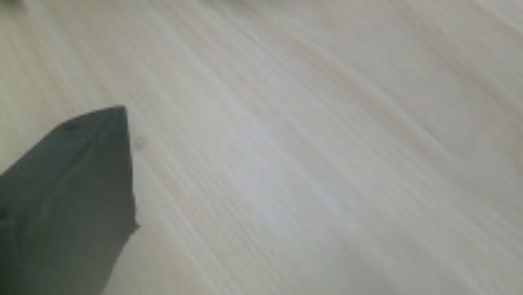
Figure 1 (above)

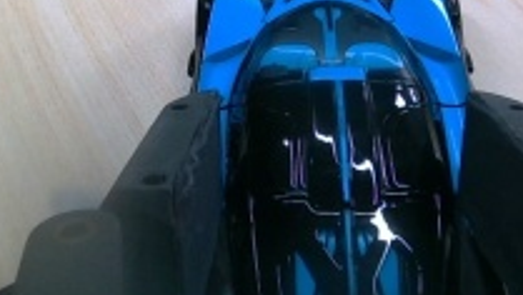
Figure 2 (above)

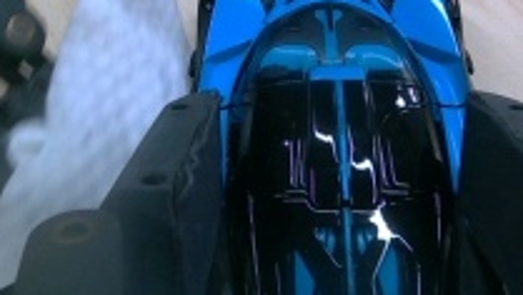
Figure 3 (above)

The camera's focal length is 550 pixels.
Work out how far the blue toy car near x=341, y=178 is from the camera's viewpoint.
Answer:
10 centimeters
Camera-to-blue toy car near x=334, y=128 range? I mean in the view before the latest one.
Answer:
9 centimeters
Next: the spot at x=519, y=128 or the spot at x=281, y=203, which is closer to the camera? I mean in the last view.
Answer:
The spot at x=519, y=128
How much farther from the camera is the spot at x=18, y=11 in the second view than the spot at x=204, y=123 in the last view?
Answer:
9 centimeters
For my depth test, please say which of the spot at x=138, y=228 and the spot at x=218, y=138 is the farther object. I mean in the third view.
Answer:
The spot at x=218, y=138
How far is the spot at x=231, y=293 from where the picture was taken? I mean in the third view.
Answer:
9 centimeters
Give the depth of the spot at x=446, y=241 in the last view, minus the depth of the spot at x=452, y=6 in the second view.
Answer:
-4 centimeters
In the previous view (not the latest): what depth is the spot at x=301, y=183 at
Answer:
9 centimeters
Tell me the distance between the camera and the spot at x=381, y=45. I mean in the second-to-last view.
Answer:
11 centimeters
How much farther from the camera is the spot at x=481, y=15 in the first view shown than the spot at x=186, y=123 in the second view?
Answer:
13 centimeters
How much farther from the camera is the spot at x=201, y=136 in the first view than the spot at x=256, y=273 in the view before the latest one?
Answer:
11 centimeters
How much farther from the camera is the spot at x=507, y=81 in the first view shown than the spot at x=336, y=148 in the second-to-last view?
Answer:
11 centimeters
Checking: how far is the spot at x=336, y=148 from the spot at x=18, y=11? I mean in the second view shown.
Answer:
13 centimeters
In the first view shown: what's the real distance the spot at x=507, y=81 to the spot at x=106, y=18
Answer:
16 centimeters
